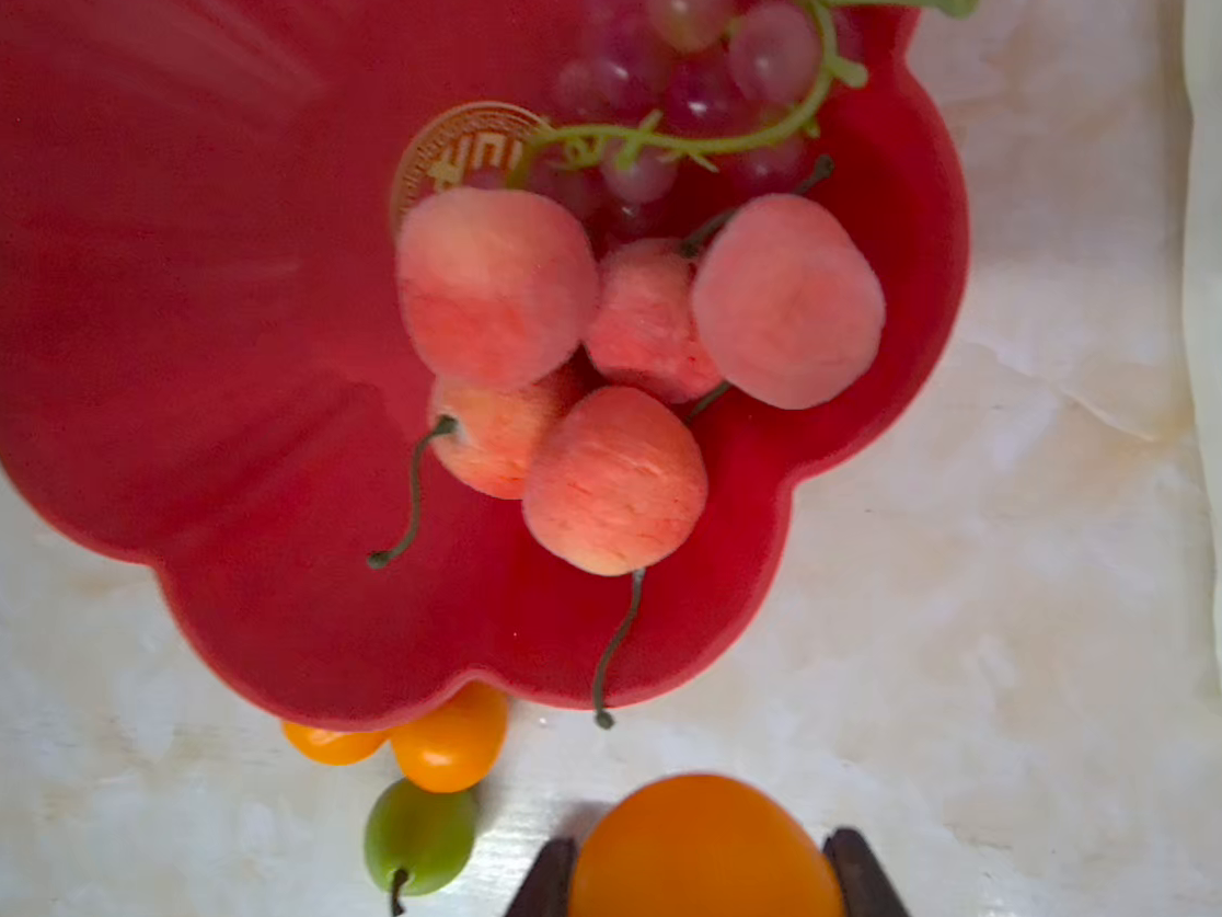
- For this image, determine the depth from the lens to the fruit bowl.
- 20.5 cm
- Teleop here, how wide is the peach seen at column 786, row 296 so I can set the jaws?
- 3.5 cm
